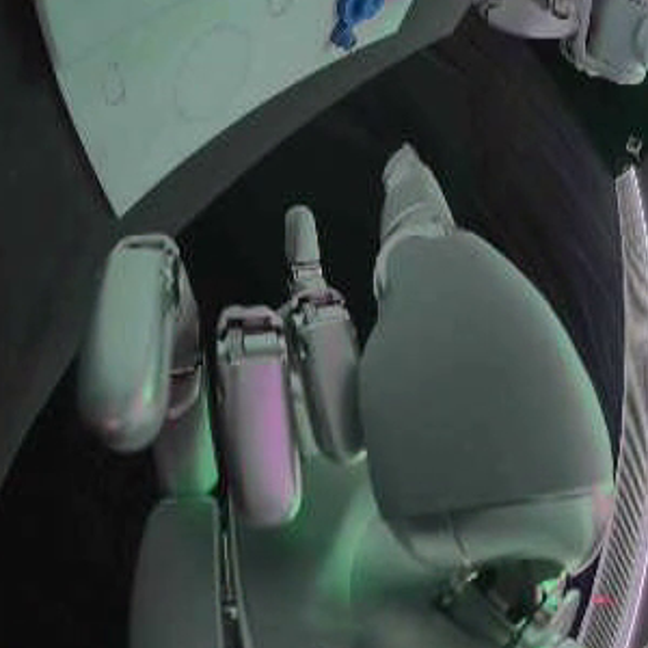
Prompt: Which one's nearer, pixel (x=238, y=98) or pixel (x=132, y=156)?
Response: Pixel (x=132, y=156).

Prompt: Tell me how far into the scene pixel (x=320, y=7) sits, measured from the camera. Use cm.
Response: 17.7 cm.

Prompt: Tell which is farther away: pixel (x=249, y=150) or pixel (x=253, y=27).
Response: Pixel (x=249, y=150).

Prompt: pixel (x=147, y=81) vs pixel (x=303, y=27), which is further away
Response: Pixel (x=303, y=27).

